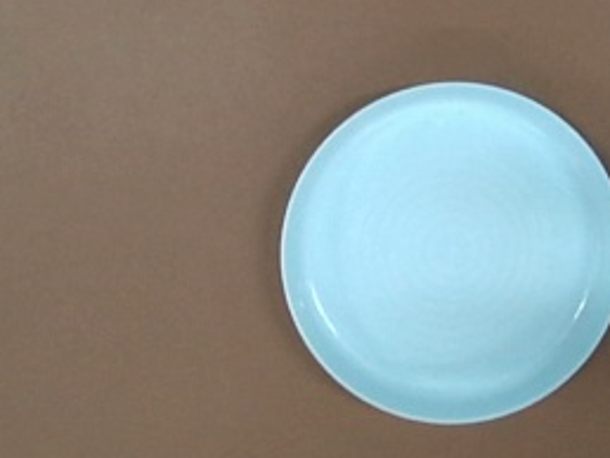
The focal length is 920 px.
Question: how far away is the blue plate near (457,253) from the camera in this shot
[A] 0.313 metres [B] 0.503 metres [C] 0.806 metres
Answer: B

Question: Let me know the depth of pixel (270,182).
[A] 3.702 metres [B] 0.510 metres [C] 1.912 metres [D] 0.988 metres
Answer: B

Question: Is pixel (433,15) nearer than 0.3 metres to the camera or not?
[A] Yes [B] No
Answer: B

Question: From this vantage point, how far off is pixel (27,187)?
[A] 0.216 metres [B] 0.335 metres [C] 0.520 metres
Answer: C

